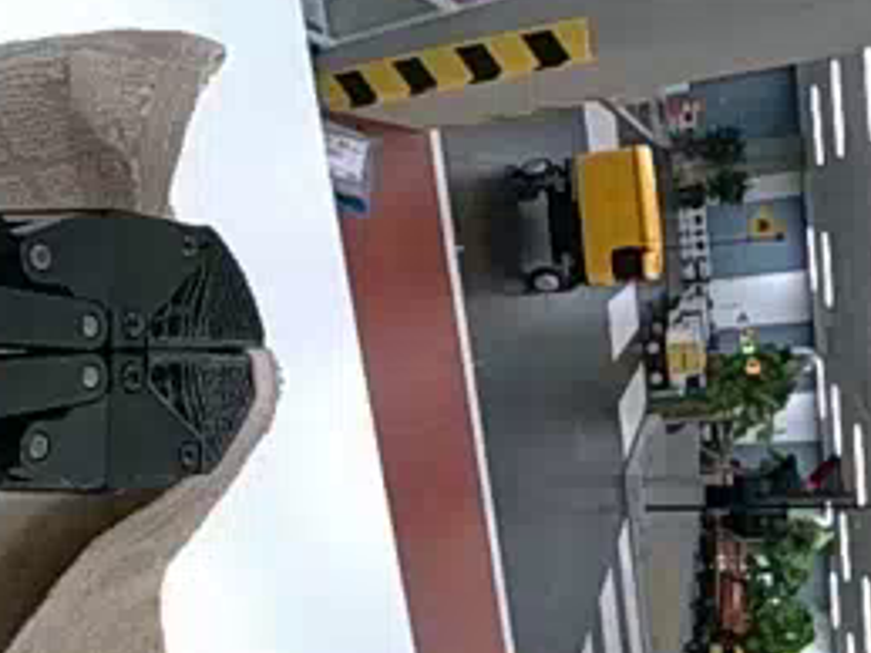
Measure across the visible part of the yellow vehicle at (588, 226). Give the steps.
Real size ≈ 69.4 cm
Opposite edges: (580, 156), (596, 283)
Apparent size = √((596 - 580)² + (283 - 156)²) = 128 px
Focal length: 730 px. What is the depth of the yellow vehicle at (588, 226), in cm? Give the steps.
Distance = focal length · real size / apparent size = 730 · 69.4 / 128 = 395.8 cm
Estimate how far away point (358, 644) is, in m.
0.572
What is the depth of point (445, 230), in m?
3.032
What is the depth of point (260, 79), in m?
0.515
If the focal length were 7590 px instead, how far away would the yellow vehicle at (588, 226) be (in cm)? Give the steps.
Distance = focal length · real size / apparent size = 7590 · 69.4 / 128 = 4115.2 cm
